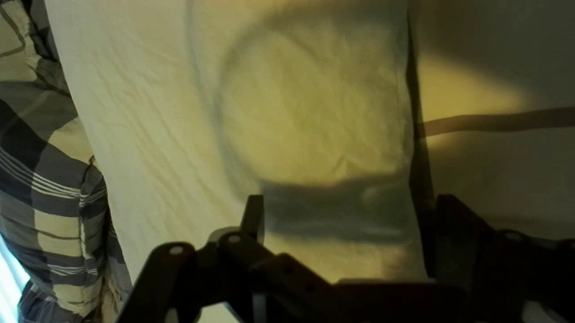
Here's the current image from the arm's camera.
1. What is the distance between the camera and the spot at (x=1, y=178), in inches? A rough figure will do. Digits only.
22
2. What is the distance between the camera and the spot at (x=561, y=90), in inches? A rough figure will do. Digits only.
6
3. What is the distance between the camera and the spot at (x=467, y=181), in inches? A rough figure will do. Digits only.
7
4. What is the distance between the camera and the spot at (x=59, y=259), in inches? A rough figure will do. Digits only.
27
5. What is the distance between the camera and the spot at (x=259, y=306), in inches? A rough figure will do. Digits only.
4
